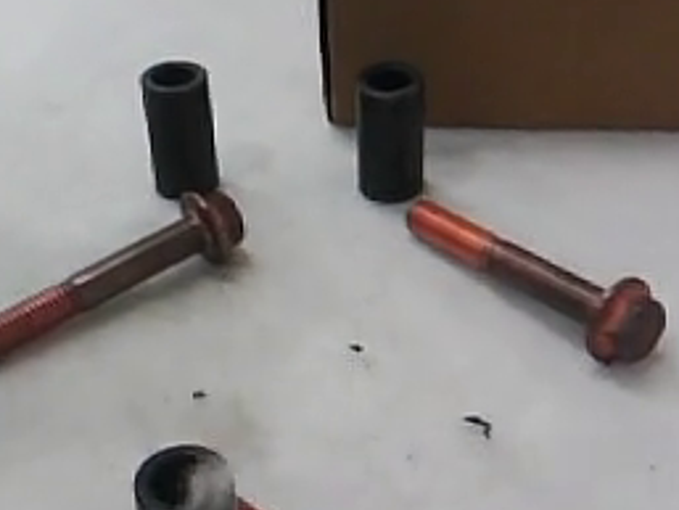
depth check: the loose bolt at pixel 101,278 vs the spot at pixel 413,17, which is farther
the spot at pixel 413,17

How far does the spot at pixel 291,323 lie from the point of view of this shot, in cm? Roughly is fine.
around 29 centimeters

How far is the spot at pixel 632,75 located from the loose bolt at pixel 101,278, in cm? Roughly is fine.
around 15 centimeters

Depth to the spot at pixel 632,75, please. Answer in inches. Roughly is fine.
around 14 inches

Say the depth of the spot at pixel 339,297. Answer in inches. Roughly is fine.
around 12 inches

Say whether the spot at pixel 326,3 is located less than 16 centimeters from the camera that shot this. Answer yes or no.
no

